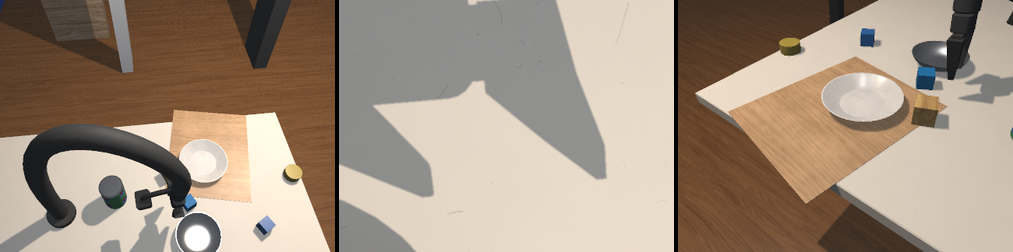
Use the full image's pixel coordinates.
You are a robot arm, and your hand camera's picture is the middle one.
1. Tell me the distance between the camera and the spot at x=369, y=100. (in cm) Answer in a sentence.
It's about 16.8 cm away.
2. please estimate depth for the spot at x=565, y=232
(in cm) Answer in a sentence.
I'd estimate 17.6 cm.
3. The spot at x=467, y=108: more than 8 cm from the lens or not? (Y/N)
Y
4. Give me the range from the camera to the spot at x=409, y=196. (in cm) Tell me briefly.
Around 17.5 cm.
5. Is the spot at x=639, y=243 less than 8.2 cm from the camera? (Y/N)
N
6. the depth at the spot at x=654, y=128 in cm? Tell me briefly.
Maybe 16.5 cm.
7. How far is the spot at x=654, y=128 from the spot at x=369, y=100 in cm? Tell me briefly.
Close to 10.6 cm.
